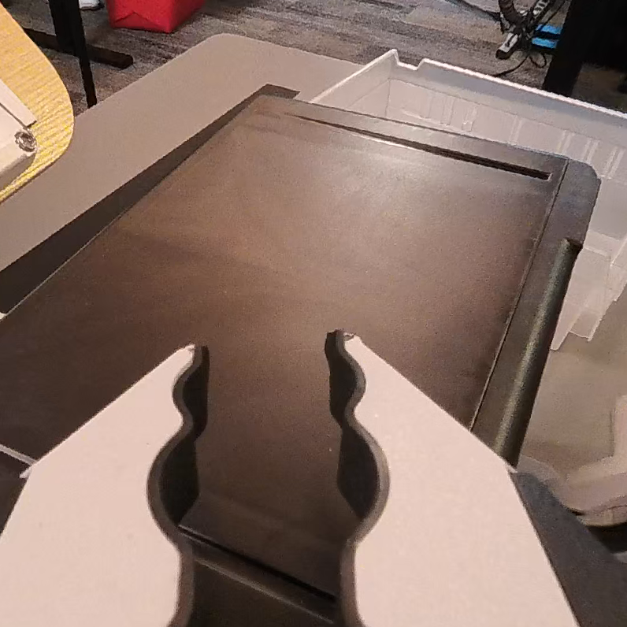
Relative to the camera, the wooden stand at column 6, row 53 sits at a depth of 15in.
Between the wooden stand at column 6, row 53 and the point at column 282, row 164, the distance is 9in.
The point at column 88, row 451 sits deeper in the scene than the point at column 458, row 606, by 1in.
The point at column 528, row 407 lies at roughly 7in from the camera.
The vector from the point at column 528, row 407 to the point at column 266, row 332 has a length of 3in.
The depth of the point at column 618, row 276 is 21in.
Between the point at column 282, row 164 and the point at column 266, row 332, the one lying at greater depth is the point at column 282, row 164.
